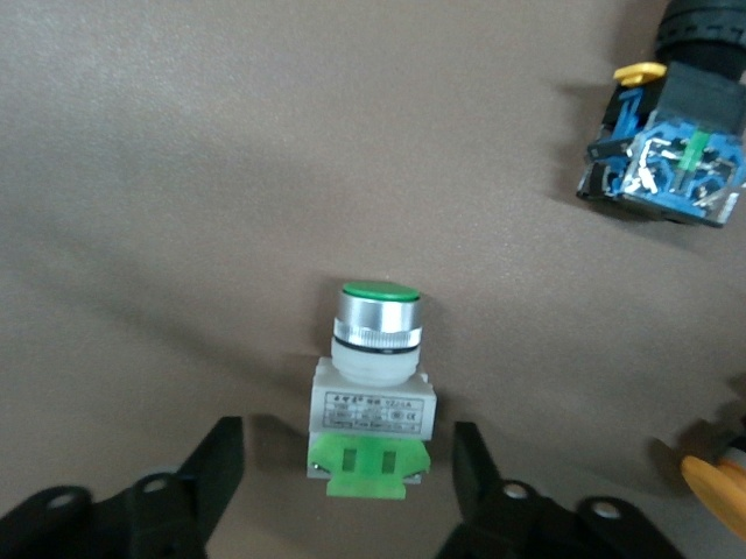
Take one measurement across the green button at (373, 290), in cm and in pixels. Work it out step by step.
Real size: about 2.3 cm
Endpoints: (343, 288), (418, 294)
Size in pixels = sqrt((418 - 343)^2 + (294 - 288)^2) = 75 px
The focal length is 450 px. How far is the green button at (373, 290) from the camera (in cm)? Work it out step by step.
Distance = focal length * real size / size in pixels = 450 * 2.3 / 75 = 13.8 cm
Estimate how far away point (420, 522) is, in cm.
16.9
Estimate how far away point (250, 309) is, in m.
0.15
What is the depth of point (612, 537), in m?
0.09
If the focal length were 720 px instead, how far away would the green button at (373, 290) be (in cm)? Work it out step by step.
Distance = focal length * real size / size in pixels = 720 * 2.3 / 75 = 22.1 cm
